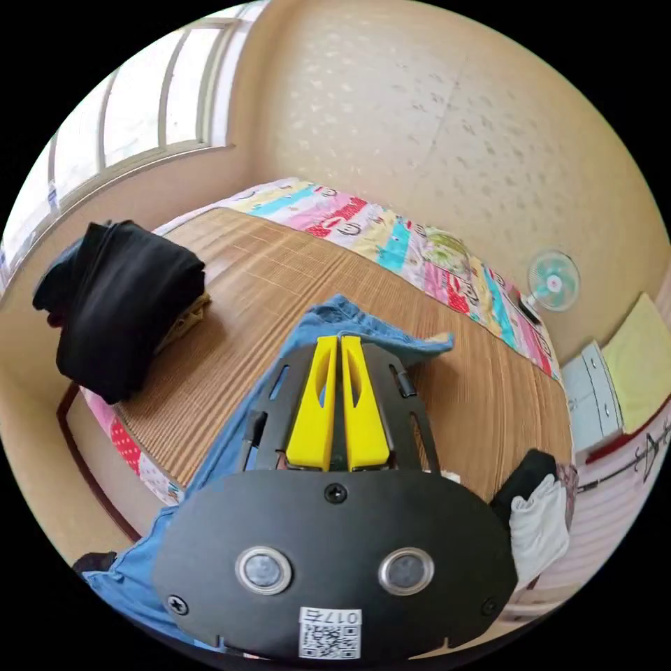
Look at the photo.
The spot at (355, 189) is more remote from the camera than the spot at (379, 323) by 77.0 cm.
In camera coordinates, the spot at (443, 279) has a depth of 93.2 cm.
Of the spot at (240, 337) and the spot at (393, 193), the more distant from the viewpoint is the spot at (393, 193).
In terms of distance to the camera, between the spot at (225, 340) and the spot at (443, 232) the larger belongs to the spot at (443, 232).
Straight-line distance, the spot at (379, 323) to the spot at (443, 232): 117.5 cm.
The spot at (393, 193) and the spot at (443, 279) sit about 90.5 cm from each other.
